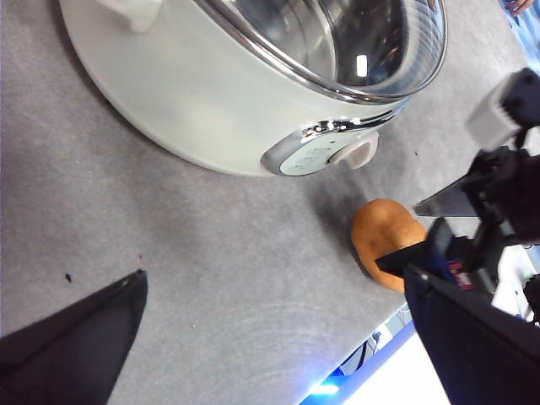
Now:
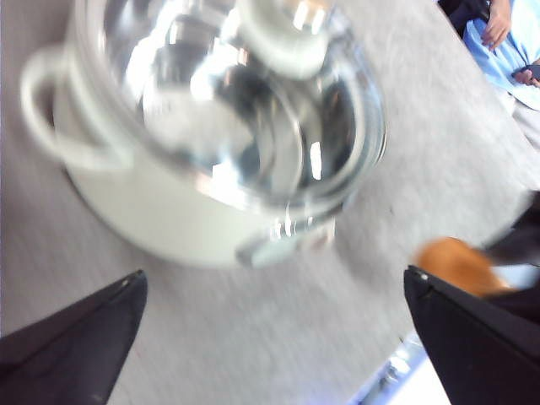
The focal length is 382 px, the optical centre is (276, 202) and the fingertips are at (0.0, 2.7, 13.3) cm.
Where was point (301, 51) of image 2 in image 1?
out of view
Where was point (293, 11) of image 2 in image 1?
out of view
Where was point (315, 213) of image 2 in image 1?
[362, 114]
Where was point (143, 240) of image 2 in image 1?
[158, 136]
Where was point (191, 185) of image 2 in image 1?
[230, 32]
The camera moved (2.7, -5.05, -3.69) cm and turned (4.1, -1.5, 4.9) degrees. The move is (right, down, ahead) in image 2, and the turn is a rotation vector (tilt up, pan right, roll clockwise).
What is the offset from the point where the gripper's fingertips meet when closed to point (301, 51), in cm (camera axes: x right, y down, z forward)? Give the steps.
Match in image 1: out of view, so can't triangulate
Estimated depth ≈ 24.1 cm
Right of the camera = (x - centre x) * depth / focal length = (301 - 276) * 24.1 / 382 = 1.6 cm
Down from the camera = (y - centre y) * depth / focal length = (51 - 202) * 24.1 / 382 = -9.5 cm
From the fingertips = (right, down, depth) - fingertips = (1.6, -9.5, 24.1) - (0.0, 2.7, 13.3) = (1.6, -12.2, 10.8) cm
Between the fingers? no
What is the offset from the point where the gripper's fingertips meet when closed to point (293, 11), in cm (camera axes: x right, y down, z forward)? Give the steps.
Match in image 1: out of view, so can't triangulate
Estimated depth ≈ 22.6 cm
Right of the camera = (x - centre x) * depth / focal length = (293 - 276) * 22.6 / 382 = 1.0 cm
Down from the camera = (y - centre y) * depth / focal length = (11 - 202) * 22.6 / 382 = -11.3 cm
From the fingertips = (right, down, depth) - fingertips = (1.0, -11.3, 22.6) - (0.0, 2.7, 13.3) = (1.0, -14.0, 9.3) cm
Between the fingers? no
